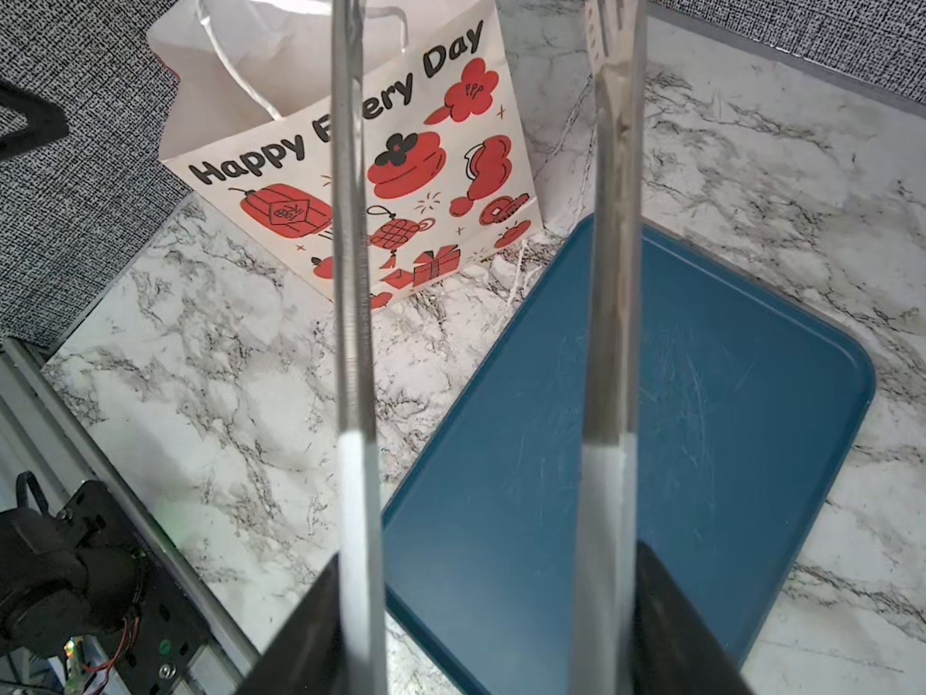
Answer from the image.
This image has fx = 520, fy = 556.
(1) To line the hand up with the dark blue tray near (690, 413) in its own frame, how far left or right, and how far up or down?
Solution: 16.5 cm right; 19.3 cm down
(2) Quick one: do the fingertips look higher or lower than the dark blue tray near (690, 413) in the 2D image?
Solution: lower
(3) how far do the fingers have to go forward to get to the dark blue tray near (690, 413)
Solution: 28.1 cm
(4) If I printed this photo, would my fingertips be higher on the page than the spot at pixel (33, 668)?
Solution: yes
